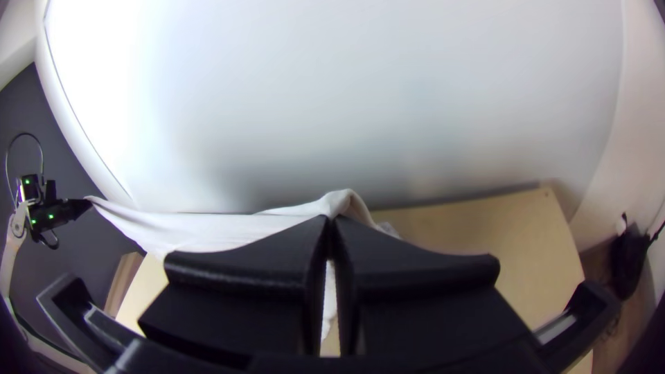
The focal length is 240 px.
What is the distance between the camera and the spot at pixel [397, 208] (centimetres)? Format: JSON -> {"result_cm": 54}
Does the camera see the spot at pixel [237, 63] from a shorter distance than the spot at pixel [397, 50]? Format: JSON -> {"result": false}
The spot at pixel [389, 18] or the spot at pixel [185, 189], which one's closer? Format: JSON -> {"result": "spot at pixel [389, 18]"}
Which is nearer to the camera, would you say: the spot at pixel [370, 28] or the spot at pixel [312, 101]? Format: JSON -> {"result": "spot at pixel [370, 28]"}
